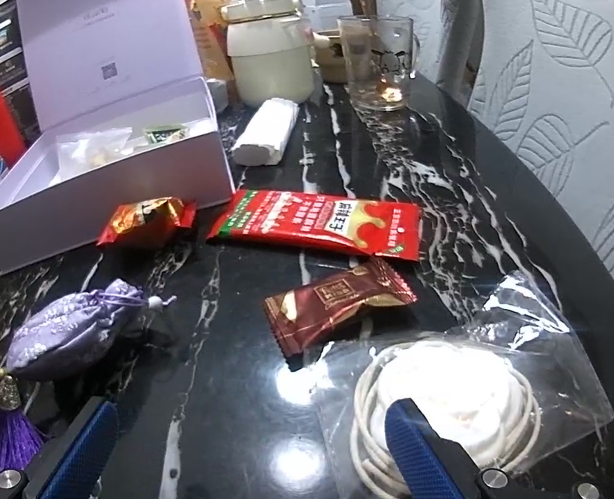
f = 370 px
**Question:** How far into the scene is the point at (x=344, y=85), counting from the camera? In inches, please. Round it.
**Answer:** The depth is 20 inches.

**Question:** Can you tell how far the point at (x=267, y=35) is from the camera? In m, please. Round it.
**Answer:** Approximately 0.36 meters.

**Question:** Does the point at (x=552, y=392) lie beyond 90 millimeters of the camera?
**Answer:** yes

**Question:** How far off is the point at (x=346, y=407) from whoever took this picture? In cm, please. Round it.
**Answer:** Around 14 centimeters.

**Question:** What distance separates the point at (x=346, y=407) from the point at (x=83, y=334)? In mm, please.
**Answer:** Straight line: 122 millimeters.

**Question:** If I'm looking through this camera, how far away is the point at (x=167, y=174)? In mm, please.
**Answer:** Roughly 250 millimeters from the viewpoint.

